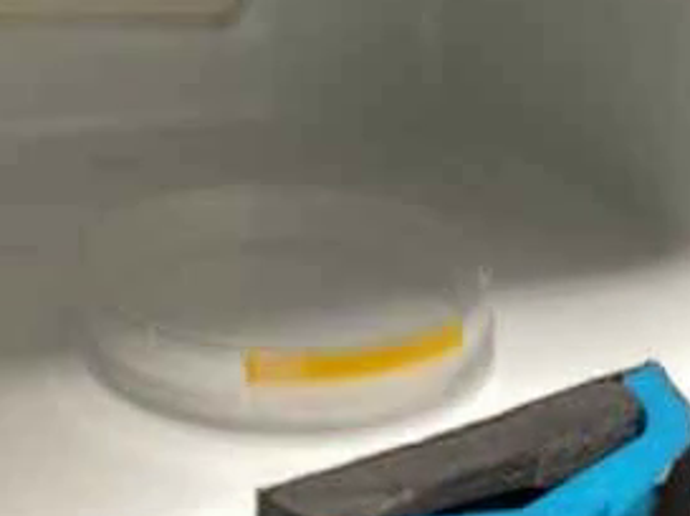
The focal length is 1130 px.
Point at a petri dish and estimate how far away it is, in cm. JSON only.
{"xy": [246, 304], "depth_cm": 27.5}
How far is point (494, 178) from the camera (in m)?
0.405
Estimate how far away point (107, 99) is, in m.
0.409
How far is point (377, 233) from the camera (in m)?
0.304
